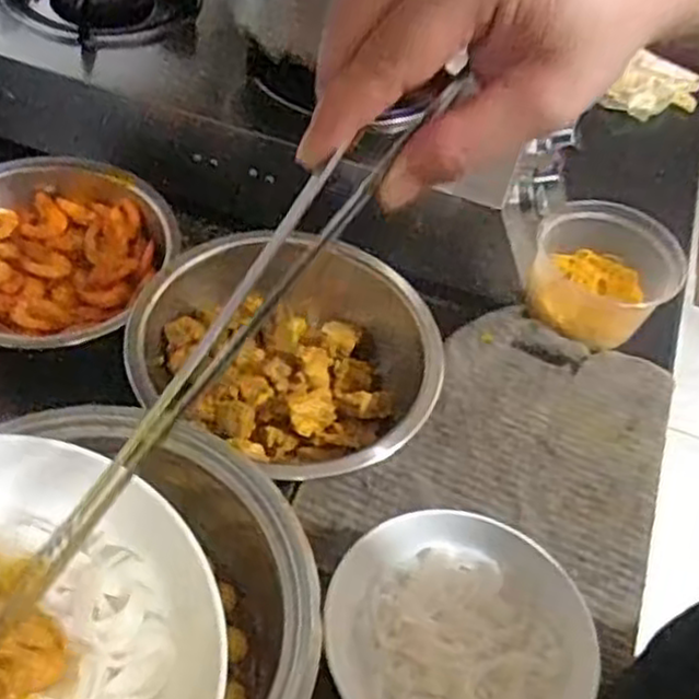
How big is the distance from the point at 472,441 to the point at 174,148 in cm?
38.8

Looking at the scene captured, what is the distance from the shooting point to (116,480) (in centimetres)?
26.2

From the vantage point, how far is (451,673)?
52.2 cm

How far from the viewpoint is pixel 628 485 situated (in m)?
0.68

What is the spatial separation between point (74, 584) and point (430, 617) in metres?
0.30

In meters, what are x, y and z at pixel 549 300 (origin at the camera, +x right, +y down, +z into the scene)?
(0.182, -0.044, 0.760)

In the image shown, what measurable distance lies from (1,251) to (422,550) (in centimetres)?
44.4

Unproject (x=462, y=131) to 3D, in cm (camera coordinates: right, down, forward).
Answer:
(3.5, -6.9, 26.3)

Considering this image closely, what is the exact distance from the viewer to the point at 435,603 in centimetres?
55.1

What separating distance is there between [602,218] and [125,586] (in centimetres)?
61.3

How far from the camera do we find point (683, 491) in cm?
168.7

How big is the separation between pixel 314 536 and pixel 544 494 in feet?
0.63

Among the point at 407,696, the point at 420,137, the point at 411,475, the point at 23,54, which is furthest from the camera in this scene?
the point at 23,54

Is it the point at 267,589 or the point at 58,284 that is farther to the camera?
the point at 58,284

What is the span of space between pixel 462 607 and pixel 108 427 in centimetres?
27.1

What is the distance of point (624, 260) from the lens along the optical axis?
813 mm

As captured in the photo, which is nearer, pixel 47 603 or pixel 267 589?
pixel 47 603

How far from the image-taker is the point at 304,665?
0.44 metres

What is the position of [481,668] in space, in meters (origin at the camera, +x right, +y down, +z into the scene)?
(0.086, 0.211, 0.526)

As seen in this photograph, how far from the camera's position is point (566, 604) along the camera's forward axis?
0.54m

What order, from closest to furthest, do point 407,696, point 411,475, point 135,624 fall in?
1. point 135,624
2. point 407,696
3. point 411,475

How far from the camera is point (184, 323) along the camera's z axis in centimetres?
65.0

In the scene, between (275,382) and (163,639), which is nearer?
(163,639)
